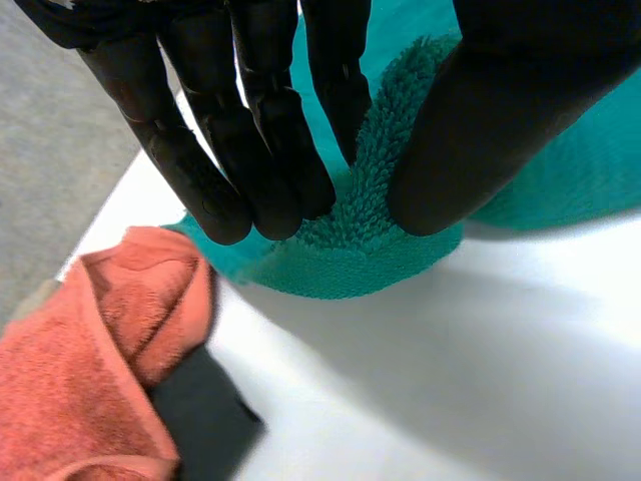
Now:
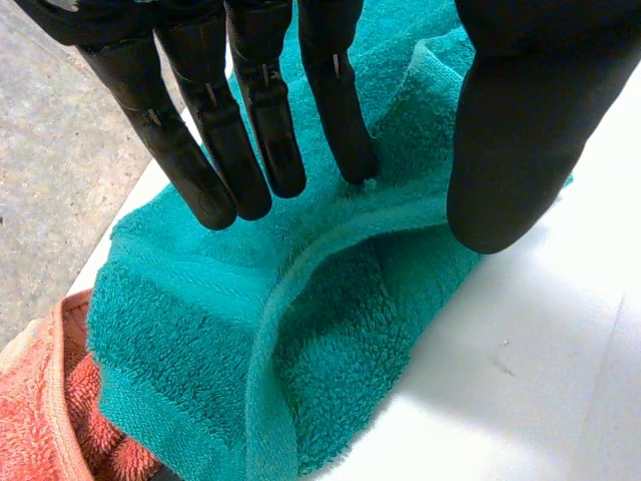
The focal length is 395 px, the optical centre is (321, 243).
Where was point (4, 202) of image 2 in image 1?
[2, 187]
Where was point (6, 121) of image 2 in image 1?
[5, 112]
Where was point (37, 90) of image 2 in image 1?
[34, 85]
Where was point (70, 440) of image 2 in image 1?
[110, 341]
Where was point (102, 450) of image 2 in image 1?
[131, 352]
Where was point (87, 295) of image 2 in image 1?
[98, 256]
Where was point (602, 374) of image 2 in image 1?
[466, 262]
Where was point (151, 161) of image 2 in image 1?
[138, 153]
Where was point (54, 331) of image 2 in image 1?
[81, 276]
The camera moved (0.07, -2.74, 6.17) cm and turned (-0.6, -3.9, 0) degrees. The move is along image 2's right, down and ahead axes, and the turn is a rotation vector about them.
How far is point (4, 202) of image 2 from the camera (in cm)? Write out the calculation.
Match in image 1: (2, 187)
Lens distortion: small
Corrected for the turn = (2, 187) rotated by (0.6, 3.9, 0) degrees = (44, 186)
Parallax in x = 44 - 4 = 40 px
Pixels from centre = 44 - 321 = -277 px
Depth = (focal length * move right - pixels from centre * move ahead) / parallax = (395 * 0.07 - (-277) * 6.17) / 40 = (27.65 - (-1709.09)) / 40 = 1736.74 / 40 = 43.4 cm
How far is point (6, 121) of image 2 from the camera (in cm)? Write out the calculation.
Match in image 1: (5, 112)
Lens distortion: small
Corrected for the turn = (5, 112) rotated by (0.6, 3.9, 0) degrees = (46, 114)
Parallax in x = 46 - 6 = 40 px
Pixels from centre = 46 - 321 = -275 px
Depth = (focal length * move right - pixels from centre * move ahead) / parallax = (395 * 0.07 - (-275) * 6.17) / 40 = (27.65 - (-1696.75)) / 40 = 1724.4 / 40 = 43.1 cm
